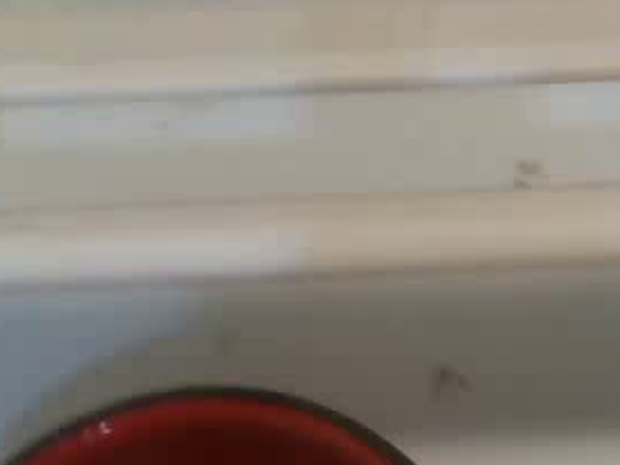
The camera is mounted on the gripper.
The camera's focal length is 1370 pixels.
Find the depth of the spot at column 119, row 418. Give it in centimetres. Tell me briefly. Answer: The spot at column 119, row 418 lies at roughly 36.0 cm from the camera.
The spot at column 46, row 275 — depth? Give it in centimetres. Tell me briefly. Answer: In this image, the depth of the spot at column 46, row 275 is roughly 32.2 cm.
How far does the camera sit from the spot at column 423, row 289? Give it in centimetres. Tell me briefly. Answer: The spot at column 423, row 289 appears at a camera distance of 43.5 cm.
